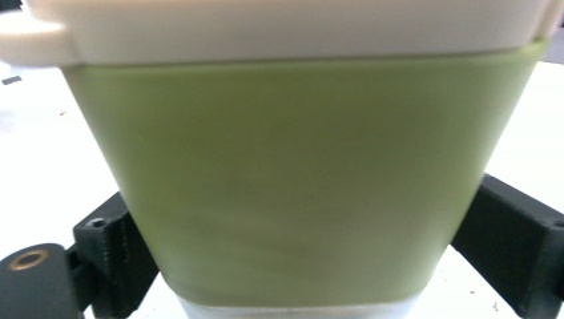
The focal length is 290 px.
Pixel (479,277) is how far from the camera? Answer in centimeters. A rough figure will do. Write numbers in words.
thirteen centimetres
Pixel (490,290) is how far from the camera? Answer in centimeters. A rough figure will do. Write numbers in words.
thirteen centimetres
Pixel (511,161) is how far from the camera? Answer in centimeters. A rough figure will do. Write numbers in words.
nineteen centimetres
